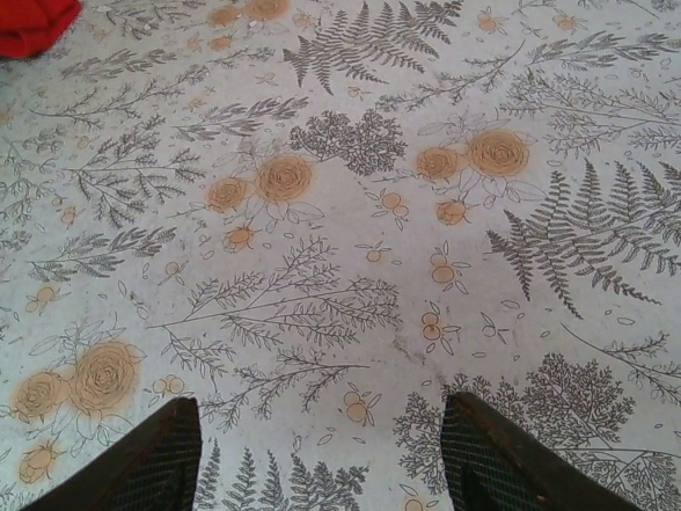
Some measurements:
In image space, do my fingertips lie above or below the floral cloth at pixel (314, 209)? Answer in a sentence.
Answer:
In the image, the fingertips are below the floral cloth at pixel (314, 209).
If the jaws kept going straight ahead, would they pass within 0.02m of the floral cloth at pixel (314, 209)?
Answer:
no
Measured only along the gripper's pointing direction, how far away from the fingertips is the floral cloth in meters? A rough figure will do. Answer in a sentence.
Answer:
Depth-wise, along the approach, the floral cloth lies in front of the fingers by 0.21m.
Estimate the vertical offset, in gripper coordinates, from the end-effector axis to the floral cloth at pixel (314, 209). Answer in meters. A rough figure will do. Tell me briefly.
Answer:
Move 0.03m down.
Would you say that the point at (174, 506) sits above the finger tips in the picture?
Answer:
No.
